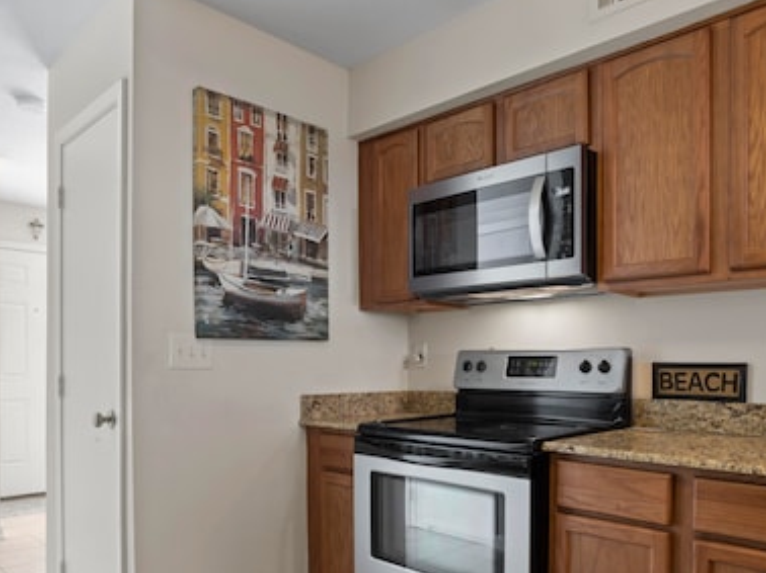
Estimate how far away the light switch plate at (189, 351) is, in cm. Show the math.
Endpoints: (166, 351), (212, 351)
True size ~ 17.0 cm
Size in pixels = 212 - 166 = 46 px
Focal length ~ 630 px
Depth = focal length * true size / size in pixels = 630 * 17.0 / 46 = 232.8 cm
